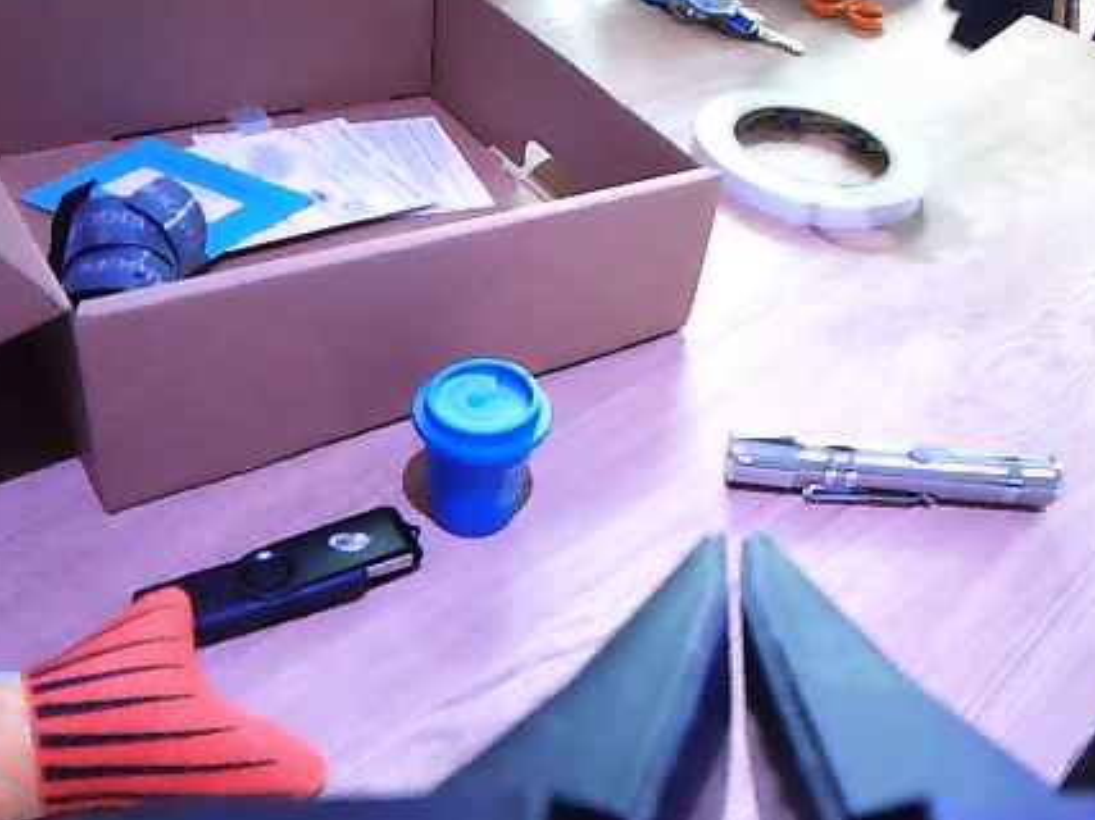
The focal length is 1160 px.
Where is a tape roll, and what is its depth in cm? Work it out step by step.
Pixel: (798, 201)
Edges: (697, 143), (924, 183)
Size in the image = √((924 - 697)² + (183 - 143)²) = 230 px
Real size ≈ 10.9 cm
Depth = focal length × real size / size in the image = 1160 × 10.9 / 230 = 55.0 cm
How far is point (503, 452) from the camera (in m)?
0.310
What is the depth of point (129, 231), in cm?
36.3
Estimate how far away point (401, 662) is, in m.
0.296
